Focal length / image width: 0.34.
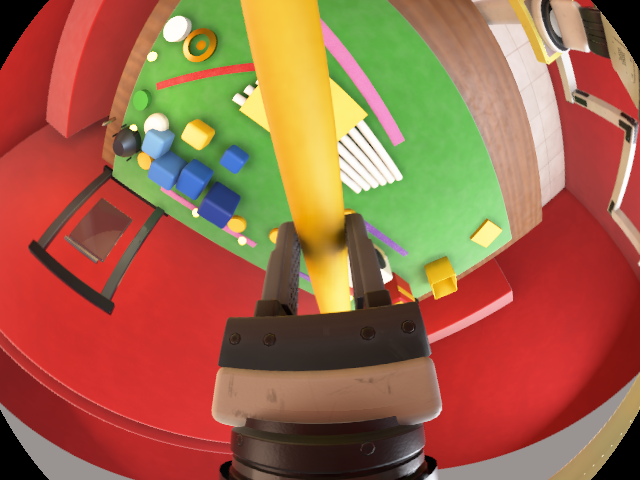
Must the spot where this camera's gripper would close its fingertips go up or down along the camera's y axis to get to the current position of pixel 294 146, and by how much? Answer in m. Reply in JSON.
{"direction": "up", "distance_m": 0.028}

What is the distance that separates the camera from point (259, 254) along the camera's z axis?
92.5 cm

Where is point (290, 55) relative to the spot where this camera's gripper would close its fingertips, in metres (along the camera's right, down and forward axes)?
(-0.011, -0.053, -0.077)

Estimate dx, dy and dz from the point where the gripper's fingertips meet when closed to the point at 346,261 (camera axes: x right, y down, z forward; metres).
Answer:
(0.016, 0.021, 0.007)

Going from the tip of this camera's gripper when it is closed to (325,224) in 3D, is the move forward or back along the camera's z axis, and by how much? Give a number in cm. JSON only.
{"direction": "back", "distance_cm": 2.5}

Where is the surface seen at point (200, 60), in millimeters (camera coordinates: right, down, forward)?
(-322, -484, 383)

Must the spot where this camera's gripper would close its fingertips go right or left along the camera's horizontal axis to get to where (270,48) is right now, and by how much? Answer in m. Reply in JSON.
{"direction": "left", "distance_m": 0.017}

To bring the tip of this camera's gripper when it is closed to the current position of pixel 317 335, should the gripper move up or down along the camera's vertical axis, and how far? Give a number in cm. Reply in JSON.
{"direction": "down", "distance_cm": 3.7}

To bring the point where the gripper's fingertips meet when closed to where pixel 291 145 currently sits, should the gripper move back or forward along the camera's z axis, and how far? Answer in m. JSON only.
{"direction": "back", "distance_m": 0.053}

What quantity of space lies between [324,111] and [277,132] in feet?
0.064

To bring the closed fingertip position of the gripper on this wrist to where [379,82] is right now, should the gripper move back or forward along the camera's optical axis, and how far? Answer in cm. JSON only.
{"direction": "forward", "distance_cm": 33.7}

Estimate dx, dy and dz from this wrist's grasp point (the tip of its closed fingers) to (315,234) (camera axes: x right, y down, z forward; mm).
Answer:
(-3, 5, -22)

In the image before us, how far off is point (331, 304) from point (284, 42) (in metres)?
0.157

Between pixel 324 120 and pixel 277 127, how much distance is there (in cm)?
1.8

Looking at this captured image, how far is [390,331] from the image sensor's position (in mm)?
61

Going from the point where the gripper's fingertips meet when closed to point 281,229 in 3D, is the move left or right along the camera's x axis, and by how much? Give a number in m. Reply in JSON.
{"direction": "left", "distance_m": 0.023}

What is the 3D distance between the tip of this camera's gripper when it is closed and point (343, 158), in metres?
0.563

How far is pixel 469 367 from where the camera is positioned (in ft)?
5.113

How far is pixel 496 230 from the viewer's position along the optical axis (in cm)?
81.8

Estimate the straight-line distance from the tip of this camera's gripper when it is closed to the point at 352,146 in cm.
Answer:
52.9
